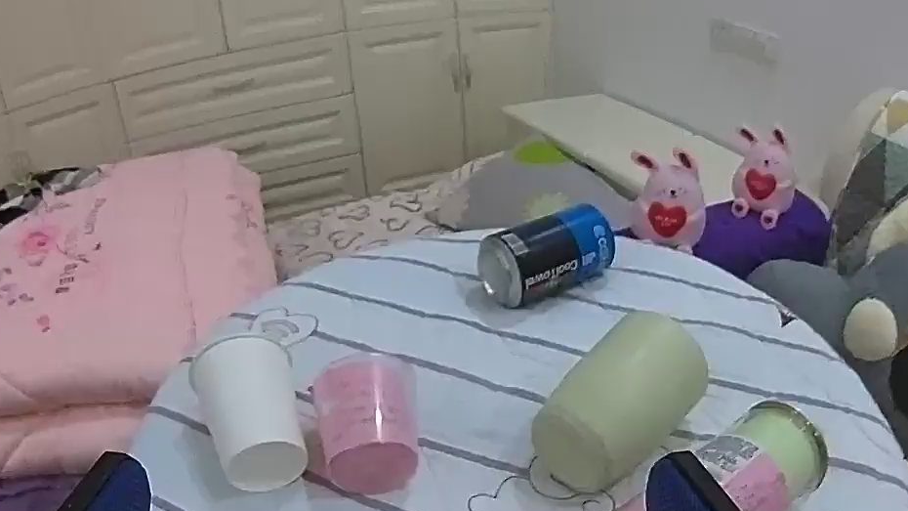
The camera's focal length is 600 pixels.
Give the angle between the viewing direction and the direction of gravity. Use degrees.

61°

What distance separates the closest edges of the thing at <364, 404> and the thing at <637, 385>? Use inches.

3 inches

